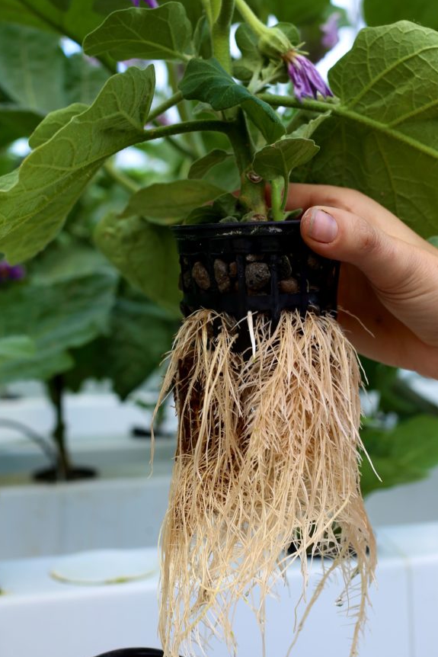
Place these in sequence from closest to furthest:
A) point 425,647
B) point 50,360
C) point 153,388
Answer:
point 425,647 < point 50,360 < point 153,388

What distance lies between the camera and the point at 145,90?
319 millimetres

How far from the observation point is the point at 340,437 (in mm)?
334

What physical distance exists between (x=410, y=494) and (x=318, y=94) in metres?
0.68

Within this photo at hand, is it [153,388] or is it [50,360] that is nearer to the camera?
[50,360]

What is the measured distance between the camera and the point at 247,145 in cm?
35

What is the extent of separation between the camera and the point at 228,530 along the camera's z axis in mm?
320

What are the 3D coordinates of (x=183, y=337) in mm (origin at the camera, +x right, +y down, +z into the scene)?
(-15, 4, 335)

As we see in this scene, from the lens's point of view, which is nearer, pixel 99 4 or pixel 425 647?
pixel 99 4

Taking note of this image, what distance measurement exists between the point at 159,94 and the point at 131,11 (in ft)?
2.85

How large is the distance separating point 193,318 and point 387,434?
1.63 feet

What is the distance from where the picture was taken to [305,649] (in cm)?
52

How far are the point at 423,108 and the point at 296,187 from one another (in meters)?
0.07

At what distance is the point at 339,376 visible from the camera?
13.5 inches

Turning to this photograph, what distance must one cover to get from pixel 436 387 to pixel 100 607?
3.75ft

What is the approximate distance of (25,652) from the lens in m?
0.50

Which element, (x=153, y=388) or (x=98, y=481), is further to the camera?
(x=153, y=388)

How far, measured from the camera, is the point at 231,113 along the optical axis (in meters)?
0.34

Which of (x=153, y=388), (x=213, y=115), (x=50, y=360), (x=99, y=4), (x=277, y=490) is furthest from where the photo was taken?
(x=153, y=388)

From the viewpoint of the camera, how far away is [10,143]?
1.01 metres

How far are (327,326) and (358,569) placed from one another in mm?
112

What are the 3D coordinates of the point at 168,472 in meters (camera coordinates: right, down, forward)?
(-0.06, 0.17, 0.93)

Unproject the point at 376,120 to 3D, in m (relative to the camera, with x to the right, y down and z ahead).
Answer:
(0.07, -0.09, 0.36)
